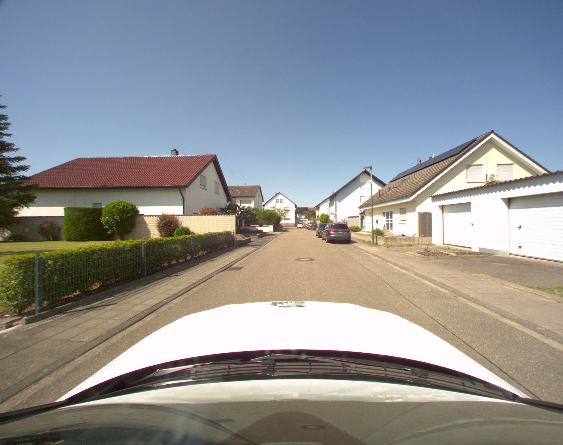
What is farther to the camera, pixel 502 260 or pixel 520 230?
pixel 520 230

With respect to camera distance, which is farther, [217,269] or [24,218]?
[24,218]

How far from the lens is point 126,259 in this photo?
557cm

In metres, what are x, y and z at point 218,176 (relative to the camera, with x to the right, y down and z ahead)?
(-7.58, -4.94, 23.85)

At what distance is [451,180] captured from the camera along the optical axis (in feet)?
49.7

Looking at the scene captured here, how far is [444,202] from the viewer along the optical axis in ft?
38.4

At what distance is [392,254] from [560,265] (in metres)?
4.81

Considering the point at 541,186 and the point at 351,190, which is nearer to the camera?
the point at 541,186

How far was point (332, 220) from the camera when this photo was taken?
45.8 metres

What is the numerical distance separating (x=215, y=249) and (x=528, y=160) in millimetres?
21487

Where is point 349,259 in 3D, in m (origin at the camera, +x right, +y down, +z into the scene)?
(2.64, 1.54, 8.69)

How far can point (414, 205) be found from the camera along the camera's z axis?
51.1 ft

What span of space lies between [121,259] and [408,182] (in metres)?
21.1

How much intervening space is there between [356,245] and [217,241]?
337 inches

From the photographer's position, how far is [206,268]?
23.8 feet

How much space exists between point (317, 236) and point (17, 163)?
23957 millimetres

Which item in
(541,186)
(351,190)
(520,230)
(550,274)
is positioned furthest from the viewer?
(351,190)

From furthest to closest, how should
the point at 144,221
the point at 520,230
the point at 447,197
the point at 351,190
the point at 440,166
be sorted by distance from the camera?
the point at 351,190 → the point at 440,166 → the point at 144,221 → the point at 447,197 → the point at 520,230

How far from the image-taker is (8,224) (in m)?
13.1

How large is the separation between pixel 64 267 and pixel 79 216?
11676mm

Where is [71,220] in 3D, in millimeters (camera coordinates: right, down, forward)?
(-12648, -20, 12466)

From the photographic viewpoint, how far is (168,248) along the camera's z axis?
23.3 ft

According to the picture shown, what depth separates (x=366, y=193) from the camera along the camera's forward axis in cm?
4157
